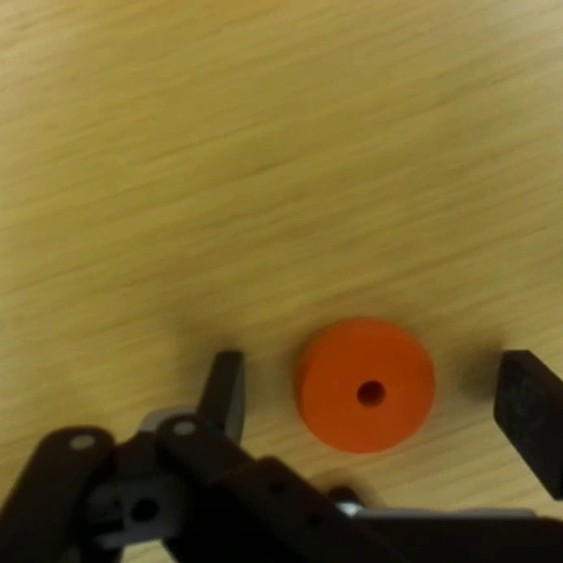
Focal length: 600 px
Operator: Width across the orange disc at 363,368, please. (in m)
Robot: 0.036 m
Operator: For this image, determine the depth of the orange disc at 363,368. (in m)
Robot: 0.154 m
